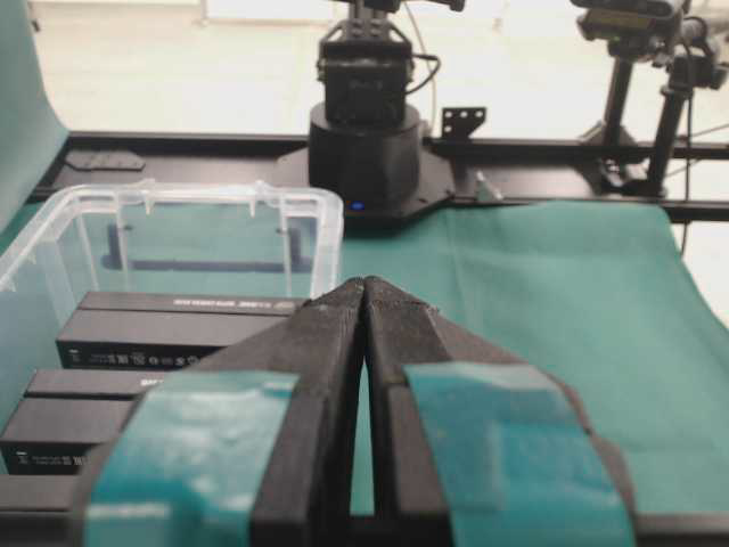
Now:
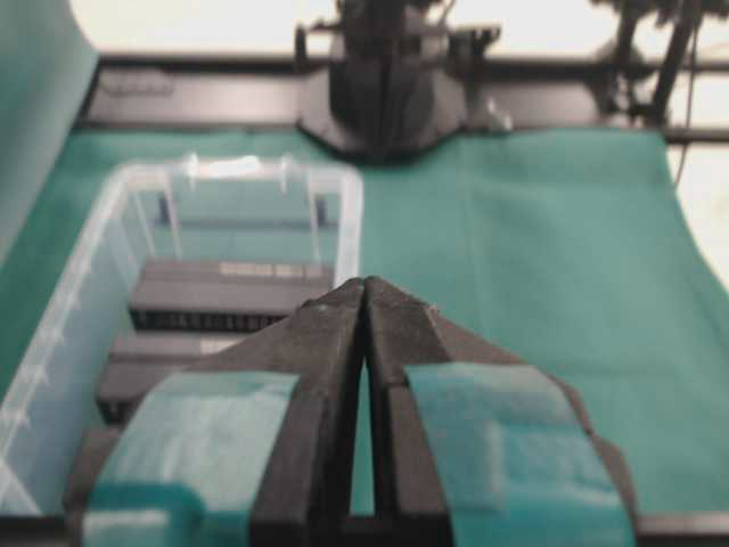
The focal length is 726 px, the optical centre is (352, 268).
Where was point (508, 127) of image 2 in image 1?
[499, 197]
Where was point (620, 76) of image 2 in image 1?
[610, 159]
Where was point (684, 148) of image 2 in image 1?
[685, 226]
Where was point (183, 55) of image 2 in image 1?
[157, 136]
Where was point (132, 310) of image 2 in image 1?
[61, 343]
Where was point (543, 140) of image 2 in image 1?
[536, 211]
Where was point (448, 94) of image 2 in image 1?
[434, 167]
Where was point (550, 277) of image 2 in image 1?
[555, 343]
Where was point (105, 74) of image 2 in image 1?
[73, 153]
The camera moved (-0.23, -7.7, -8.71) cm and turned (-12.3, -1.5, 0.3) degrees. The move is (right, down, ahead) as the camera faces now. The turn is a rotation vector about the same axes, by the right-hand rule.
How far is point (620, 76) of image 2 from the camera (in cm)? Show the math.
Same point in image 1: (610, 159)
Lens distortion: small
Without the rotation = (610, 159) rotated by (12.3, 1.5, -0.3) degrees = (647, -12)
Shift in y = -12 - 76 = -88 px
Pixels from centre = -12 - 268 = -280 px
Depth = (focal length · move down - pixels from centre · move ahead) / shift = (726 · (-7.7) - (-280) · (-8.71)) / (-88) = (-5590.2 - 2438.8) / (-88) = -8029 / (-88) = 91.2 cm
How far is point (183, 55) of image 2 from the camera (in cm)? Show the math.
Same point in image 1: (157, 136)
Lens distortion: small
Without the rotation = (157, 136) rotated by (12.3, 1.5, -0.3) degrees = (164, -32)
Shift in y = -32 - 55 = -87 px
Pixels from centre = -32 - 268 = -300 px
Depth = (focal length · move down - pixels from centre · move ahead) / shift = (726 · (-7.7) - (-300) · (-8.71)) / (-87) = (-5590.2 - 2613) / (-87) = -8203.2 / (-87) = 94.3 cm
